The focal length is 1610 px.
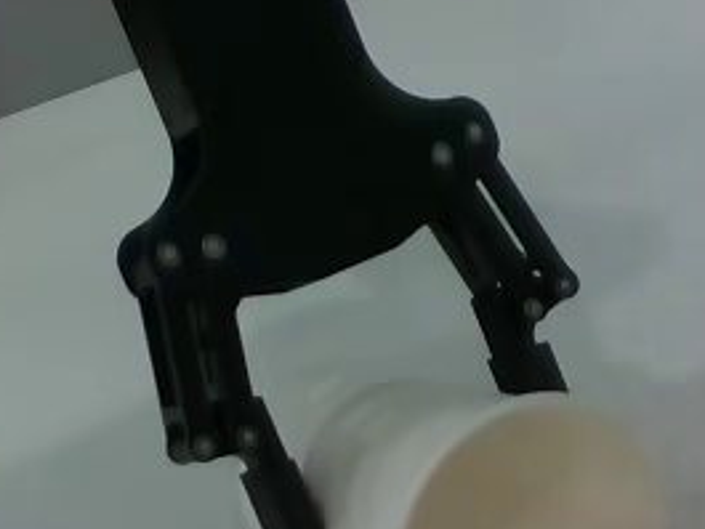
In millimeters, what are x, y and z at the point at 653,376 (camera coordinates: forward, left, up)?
(477, -88, -33)

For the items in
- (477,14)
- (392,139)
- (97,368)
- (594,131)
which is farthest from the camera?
(477,14)

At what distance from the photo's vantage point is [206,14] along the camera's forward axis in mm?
328

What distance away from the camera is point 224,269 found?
0.333 meters

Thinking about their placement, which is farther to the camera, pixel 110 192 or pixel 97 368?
pixel 110 192

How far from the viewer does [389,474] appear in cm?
34.8

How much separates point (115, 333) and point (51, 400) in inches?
1.71

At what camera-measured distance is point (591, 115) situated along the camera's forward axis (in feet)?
2.146

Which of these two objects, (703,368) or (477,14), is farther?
(477,14)

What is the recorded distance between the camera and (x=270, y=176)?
33.4 centimetres

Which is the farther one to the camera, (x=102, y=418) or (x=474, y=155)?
(x=102, y=418)

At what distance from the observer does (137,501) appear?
0.469m

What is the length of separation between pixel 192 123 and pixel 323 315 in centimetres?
22.5

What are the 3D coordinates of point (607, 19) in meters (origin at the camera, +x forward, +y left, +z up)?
(0.745, -0.115, 0.111)

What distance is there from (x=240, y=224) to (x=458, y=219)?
0.189 feet

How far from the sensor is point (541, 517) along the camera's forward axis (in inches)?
14.40

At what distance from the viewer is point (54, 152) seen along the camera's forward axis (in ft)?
2.419

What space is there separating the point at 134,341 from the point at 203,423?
22.9cm

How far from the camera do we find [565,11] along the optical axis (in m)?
0.767

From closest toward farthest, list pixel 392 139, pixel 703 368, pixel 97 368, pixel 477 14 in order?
pixel 392 139 < pixel 703 368 < pixel 97 368 < pixel 477 14

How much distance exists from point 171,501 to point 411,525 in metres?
0.144

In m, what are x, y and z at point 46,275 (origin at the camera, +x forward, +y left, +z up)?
(0.620, 0.119, -0.004)

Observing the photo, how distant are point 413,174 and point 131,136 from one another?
1.334 feet
